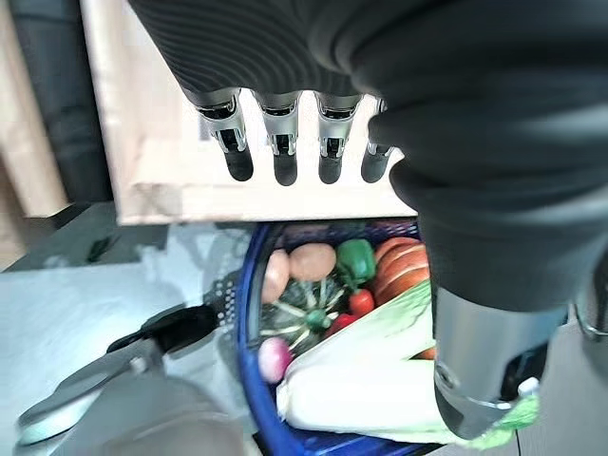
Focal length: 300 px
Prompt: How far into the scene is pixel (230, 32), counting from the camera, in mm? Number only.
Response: 65

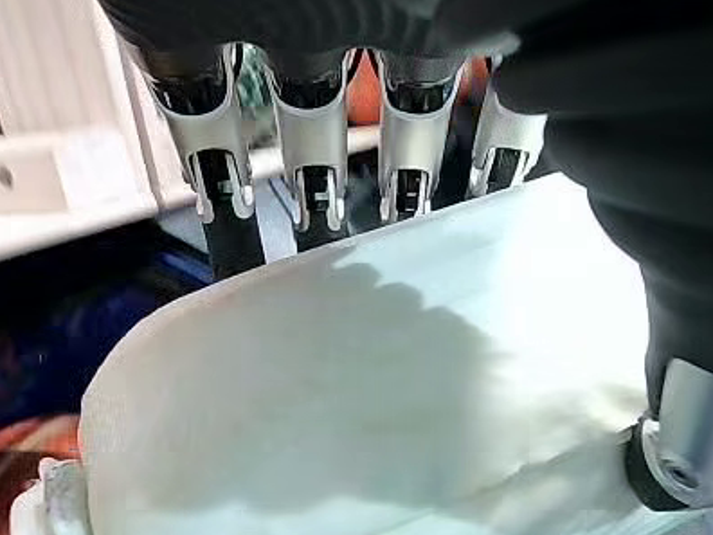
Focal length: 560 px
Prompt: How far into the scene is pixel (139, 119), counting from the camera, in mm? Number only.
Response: 235

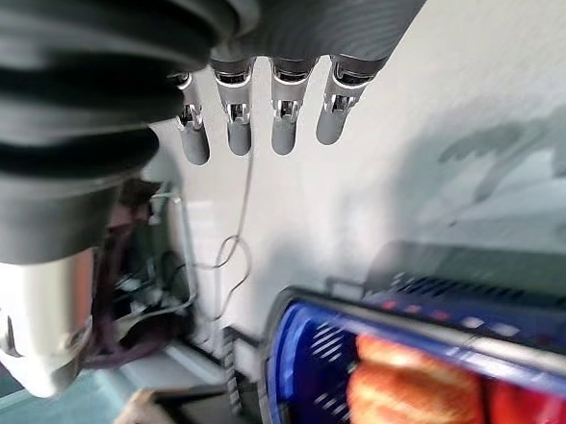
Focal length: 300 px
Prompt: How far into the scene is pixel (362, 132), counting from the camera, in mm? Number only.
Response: 650

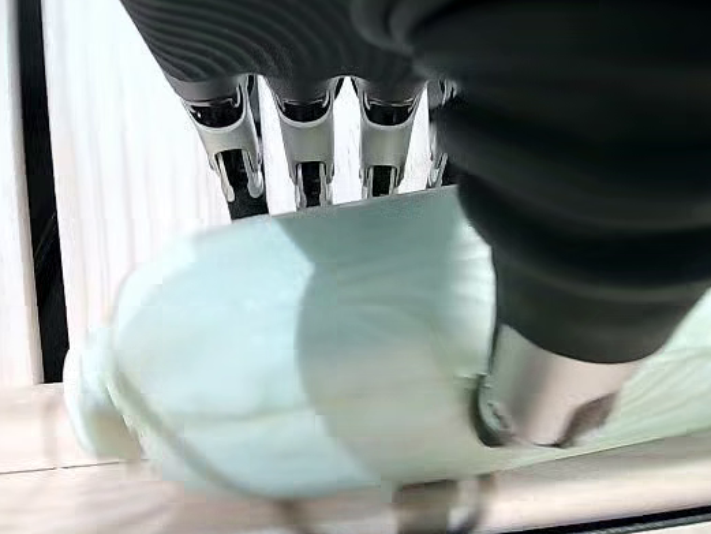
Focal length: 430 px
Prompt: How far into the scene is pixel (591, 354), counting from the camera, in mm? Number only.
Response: 64

